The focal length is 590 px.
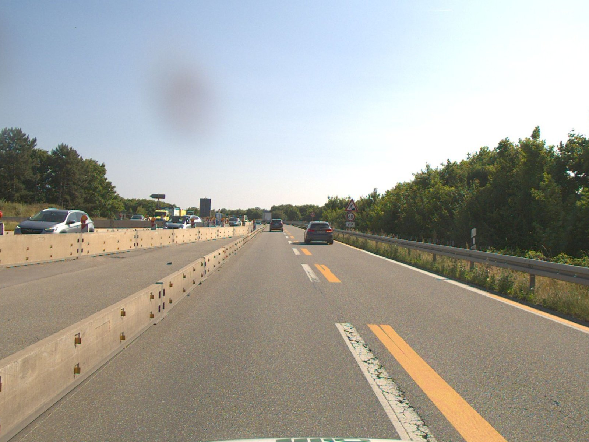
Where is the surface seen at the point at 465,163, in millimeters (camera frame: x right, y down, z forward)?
(10957, -3519, 38203)

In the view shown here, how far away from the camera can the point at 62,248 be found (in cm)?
1969

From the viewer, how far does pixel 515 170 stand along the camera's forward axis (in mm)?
26543

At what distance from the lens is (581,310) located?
10.3 m

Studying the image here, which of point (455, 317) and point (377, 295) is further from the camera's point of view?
point (377, 295)

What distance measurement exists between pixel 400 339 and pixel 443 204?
2664 cm

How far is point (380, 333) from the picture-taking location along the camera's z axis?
7916 millimetres

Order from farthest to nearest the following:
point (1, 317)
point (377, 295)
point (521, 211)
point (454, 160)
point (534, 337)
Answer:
1. point (454, 160)
2. point (521, 211)
3. point (377, 295)
4. point (1, 317)
5. point (534, 337)

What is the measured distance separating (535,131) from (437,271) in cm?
1401

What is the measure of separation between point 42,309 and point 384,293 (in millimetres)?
6666

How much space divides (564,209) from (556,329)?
13.1 meters

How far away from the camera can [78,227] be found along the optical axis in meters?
25.5

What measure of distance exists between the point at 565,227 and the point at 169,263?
13.3m

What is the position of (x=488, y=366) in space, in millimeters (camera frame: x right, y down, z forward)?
(2063, 1474, 6347)

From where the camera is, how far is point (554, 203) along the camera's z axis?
2093cm

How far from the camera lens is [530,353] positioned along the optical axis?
23.2 ft

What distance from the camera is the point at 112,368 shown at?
5.92 m

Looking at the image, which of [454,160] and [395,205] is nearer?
[454,160]

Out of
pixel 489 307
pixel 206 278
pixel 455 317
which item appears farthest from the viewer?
pixel 206 278

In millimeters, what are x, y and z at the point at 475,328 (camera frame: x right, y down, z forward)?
(2630, 1477, 8652)

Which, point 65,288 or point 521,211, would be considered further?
point 521,211

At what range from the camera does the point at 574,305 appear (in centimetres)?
1049

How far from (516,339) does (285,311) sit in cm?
362
